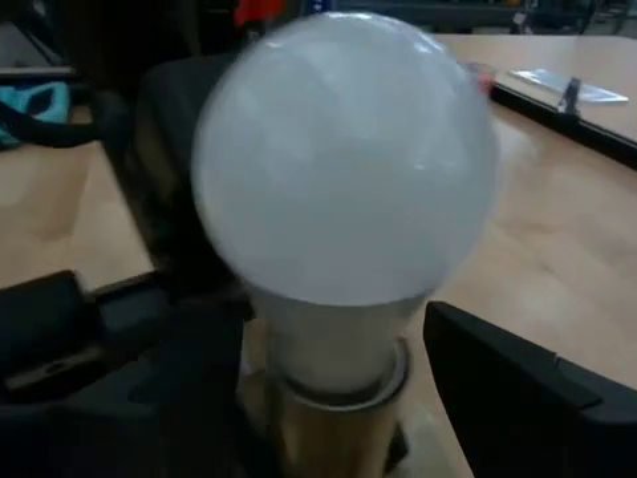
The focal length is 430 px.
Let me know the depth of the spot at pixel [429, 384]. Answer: Approx. 0.209 m
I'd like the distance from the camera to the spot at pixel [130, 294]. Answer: Approx. 0.140 m
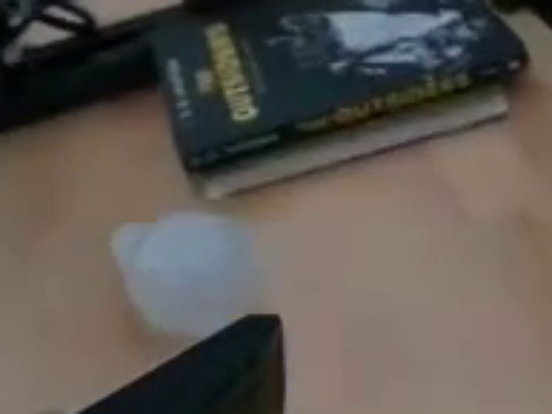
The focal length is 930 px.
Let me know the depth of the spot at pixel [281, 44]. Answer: Approx. 0.595 m
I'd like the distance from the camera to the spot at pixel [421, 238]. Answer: Approx. 0.466 m
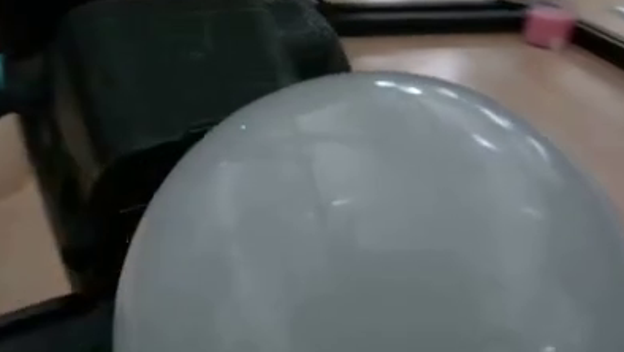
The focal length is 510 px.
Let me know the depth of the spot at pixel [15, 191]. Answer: Approx. 0.307 m
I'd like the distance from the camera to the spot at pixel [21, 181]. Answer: Approx. 0.318 m
